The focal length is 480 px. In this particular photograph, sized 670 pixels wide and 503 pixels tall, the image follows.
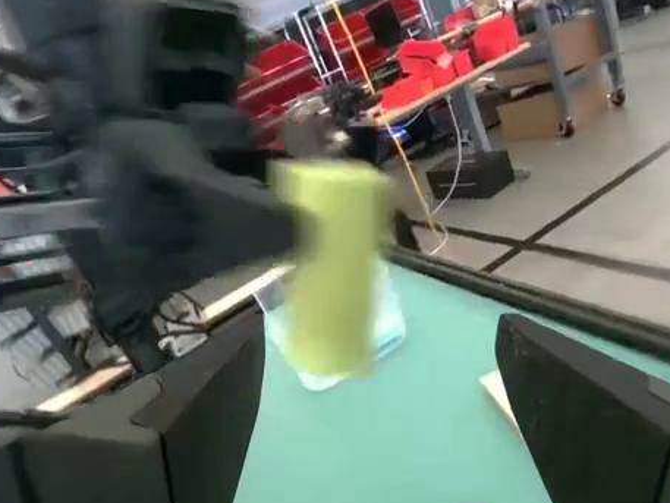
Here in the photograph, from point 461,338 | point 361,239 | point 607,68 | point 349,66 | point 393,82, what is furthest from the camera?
point 349,66

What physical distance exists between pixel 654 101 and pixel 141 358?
12.470ft

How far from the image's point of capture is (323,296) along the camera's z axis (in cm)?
14.5

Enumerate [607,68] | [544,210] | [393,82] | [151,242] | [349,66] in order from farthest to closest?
[349,66] > [607,68] > [393,82] > [544,210] > [151,242]

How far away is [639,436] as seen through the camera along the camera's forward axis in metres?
0.062

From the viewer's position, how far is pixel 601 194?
2460 millimetres

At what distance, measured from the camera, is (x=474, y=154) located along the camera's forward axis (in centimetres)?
326.5

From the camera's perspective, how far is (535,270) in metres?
2.087

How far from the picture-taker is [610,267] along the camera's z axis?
188.7 cm

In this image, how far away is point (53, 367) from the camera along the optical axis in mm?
2516

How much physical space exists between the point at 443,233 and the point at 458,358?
8.066ft

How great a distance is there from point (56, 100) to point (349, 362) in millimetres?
188

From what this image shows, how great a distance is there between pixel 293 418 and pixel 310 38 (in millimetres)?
4366

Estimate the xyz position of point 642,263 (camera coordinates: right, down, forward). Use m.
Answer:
(1.195, 0.045, 1.832)

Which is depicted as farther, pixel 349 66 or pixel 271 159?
pixel 349 66

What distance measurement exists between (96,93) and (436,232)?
2790 mm

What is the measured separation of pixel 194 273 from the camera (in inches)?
6.65

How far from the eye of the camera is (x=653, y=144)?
271.7 cm

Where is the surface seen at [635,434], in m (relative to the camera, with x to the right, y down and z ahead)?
(0.040, 0.025, 0.063)

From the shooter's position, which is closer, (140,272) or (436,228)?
(140,272)

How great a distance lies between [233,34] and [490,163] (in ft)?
10.059

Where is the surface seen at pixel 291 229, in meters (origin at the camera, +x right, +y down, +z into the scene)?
(-0.014, -0.007, 0.146)
